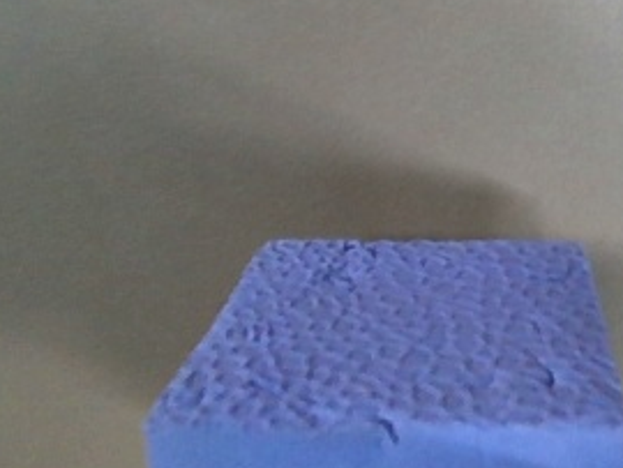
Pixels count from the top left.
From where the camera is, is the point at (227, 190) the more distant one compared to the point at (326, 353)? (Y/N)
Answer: Y.
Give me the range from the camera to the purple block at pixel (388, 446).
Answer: 10.6 cm.
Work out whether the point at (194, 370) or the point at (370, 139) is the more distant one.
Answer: The point at (370, 139).
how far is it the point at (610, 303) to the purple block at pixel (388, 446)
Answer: Around 10.0 cm.
